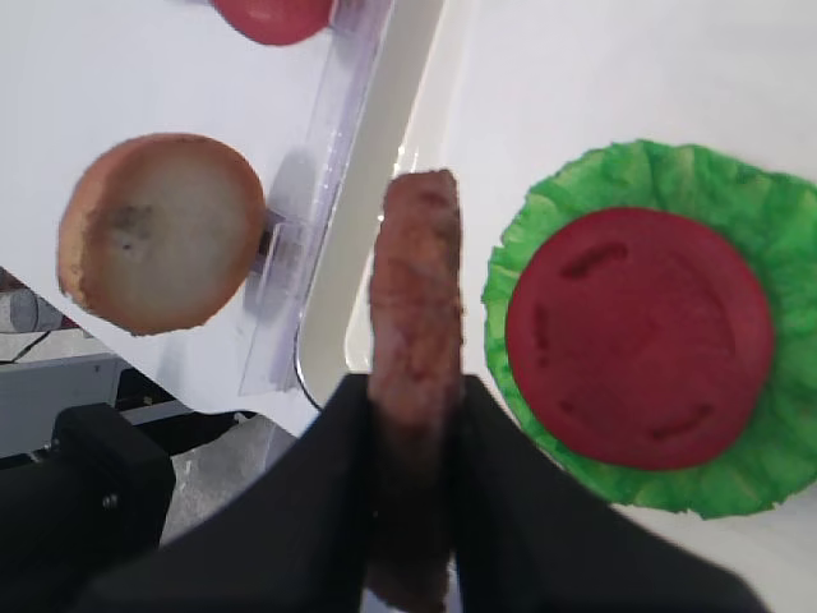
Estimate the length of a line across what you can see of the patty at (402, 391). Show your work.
Real span: about 1.6 cm
Edges: (368, 391), (462, 391)
Apparent span = 462 - 368 = 94 px
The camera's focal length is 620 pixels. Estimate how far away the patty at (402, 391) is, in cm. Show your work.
Distance = focal length * real span / apparent span = 620 * 1.6 / 94 = 10.6 cm
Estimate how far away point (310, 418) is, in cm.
32.1
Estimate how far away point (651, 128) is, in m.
0.222
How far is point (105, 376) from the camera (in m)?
1.022
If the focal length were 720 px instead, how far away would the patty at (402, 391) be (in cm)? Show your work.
Distance = focal length * real span / apparent span = 720 * 1.6 / 94 = 12.3 cm
